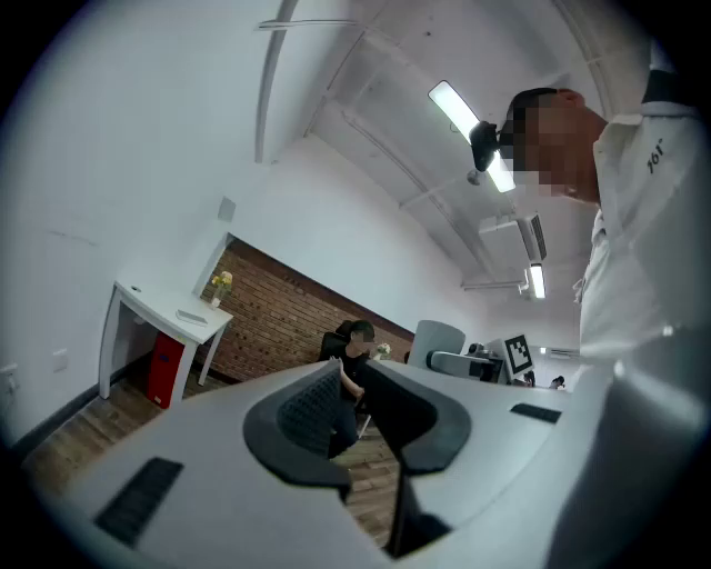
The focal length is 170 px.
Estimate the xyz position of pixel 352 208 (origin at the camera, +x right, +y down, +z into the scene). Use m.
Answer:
(-0.003, -0.912, 1.866)

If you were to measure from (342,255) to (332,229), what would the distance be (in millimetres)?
297

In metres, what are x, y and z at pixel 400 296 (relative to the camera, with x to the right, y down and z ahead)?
(0.635, 0.143, 2.182)

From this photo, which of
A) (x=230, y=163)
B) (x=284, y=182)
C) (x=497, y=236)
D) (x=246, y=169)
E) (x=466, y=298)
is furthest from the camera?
(x=466, y=298)

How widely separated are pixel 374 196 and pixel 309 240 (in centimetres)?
111.3

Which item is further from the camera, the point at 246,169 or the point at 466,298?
the point at 466,298

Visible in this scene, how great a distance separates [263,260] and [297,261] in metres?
0.339

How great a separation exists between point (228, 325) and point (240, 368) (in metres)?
0.449

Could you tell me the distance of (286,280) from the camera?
161.9cm

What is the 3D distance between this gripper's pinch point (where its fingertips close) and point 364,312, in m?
1.969

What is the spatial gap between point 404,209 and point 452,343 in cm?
248.6

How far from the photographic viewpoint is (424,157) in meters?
1.554

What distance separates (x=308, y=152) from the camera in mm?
1592

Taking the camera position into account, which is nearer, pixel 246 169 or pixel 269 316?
pixel 246 169

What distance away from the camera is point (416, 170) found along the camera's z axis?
175.3cm

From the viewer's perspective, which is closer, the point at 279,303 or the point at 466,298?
the point at 279,303

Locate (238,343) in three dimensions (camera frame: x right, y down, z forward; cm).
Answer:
(-109.6, 56.0, 136.9)

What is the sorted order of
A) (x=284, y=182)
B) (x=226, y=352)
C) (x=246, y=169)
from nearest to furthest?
(x=246, y=169) < (x=226, y=352) < (x=284, y=182)

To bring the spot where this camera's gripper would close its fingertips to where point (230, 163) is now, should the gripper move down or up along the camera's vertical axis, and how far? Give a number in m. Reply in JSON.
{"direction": "up", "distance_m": 0.907}

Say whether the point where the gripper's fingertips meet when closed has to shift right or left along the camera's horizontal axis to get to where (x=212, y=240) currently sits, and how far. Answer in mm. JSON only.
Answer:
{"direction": "left", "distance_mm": 1184}

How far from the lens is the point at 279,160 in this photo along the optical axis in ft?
4.703

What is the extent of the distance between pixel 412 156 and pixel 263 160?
1.599 m

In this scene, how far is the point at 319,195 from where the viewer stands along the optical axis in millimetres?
1665

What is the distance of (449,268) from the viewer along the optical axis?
2.828 meters

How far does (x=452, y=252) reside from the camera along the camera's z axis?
2763 mm

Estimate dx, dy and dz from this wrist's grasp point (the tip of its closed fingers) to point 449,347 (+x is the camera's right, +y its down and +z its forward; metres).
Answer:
(0.119, 0.028, 0.085)

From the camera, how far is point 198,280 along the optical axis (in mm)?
1093
